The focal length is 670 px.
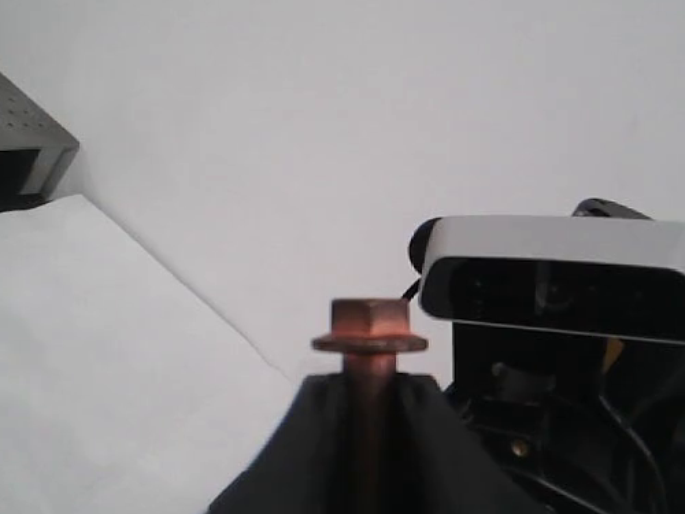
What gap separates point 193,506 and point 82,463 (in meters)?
0.098

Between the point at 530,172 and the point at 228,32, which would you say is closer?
the point at 530,172

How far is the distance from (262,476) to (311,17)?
690mm

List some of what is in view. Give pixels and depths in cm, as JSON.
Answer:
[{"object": "held bolt", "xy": [369, 336], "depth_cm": 11.0}]

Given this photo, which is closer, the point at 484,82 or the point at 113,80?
the point at 484,82

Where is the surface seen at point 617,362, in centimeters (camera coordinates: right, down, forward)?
(7.0, 2.7, 17.2)

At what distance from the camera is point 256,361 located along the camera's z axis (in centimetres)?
80.1

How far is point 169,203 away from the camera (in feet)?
2.686

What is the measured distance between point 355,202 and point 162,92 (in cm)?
26.5

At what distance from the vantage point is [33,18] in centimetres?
83.0

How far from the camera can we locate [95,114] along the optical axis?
830 millimetres

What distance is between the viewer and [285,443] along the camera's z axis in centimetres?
9.1

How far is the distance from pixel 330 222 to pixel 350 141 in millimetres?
92

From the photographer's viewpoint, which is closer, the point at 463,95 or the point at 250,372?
the point at 463,95

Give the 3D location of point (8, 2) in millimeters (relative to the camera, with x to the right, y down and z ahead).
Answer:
(-404, -310, 835)

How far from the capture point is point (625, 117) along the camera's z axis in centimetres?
63.1

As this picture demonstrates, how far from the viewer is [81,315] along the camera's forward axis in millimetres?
679

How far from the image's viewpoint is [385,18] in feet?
2.256
